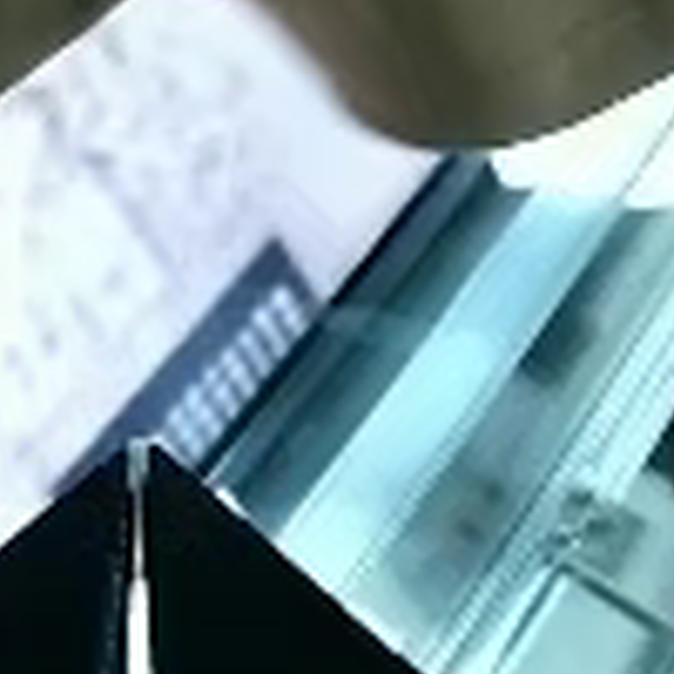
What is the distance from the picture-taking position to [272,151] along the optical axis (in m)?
0.518

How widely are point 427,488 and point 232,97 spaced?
0.169m

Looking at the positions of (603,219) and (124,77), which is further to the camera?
(603,219)

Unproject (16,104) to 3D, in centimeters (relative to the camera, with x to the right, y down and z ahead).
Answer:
(-8.8, -6.5, 44.1)

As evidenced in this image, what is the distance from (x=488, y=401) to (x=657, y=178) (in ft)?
0.464

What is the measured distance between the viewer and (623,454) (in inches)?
25.65

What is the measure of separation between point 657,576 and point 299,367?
149 millimetres

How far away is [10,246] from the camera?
44.4cm

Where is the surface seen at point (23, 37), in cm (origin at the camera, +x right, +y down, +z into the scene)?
(-8.6, -8.3, 44.0)

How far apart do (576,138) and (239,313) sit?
0.193 metres

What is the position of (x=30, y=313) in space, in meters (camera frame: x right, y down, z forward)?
(-0.086, -0.006, 0.451)

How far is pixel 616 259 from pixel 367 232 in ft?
0.501

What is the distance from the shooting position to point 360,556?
568mm

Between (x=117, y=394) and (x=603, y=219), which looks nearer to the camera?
(x=117, y=394)

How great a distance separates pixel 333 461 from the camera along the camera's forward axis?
55.4 centimetres

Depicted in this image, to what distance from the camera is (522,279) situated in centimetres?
62.5

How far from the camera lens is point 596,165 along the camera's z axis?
0.657 metres

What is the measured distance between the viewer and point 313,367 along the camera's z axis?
545mm

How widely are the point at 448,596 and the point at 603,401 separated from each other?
0.108m

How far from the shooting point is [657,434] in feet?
2.193

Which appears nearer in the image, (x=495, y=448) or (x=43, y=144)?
(x=43, y=144)
